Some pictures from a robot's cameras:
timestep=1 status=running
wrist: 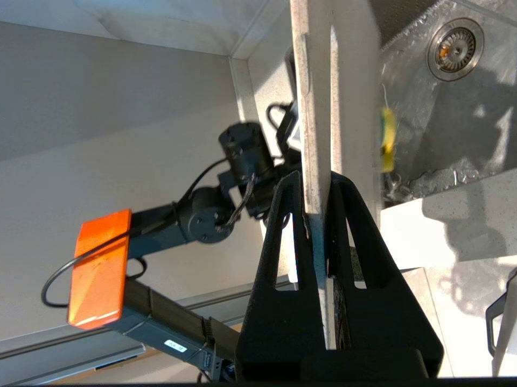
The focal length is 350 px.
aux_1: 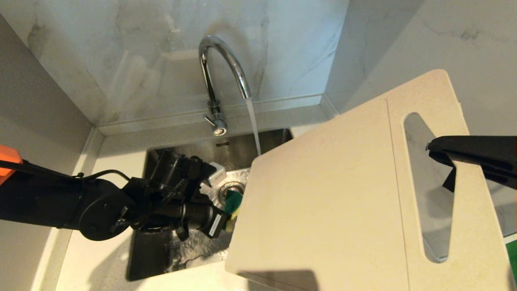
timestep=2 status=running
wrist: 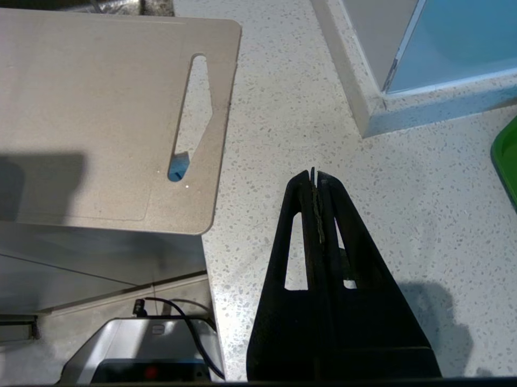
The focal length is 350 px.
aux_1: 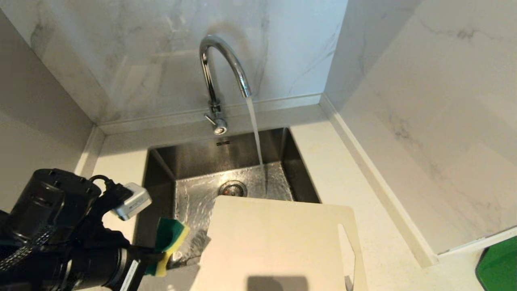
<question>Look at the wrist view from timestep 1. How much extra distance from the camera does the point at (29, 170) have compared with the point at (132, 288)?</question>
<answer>247 mm</answer>
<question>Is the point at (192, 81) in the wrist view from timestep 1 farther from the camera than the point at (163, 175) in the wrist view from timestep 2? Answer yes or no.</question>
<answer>yes</answer>
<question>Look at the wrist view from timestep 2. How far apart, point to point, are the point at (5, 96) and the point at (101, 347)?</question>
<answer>855 mm</answer>
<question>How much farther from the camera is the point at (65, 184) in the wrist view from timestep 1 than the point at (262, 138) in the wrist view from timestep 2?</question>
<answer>362 mm</answer>
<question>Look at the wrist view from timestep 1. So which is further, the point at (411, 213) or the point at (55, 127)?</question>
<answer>the point at (55, 127)</answer>
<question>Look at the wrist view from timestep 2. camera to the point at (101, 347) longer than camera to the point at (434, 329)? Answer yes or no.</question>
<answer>yes</answer>
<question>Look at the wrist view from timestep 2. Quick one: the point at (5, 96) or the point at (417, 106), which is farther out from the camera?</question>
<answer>the point at (5, 96)</answer>
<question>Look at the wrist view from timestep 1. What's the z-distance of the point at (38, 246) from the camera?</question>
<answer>648 mm</answer>
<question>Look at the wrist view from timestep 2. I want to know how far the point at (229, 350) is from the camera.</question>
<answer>274 mm</answer>
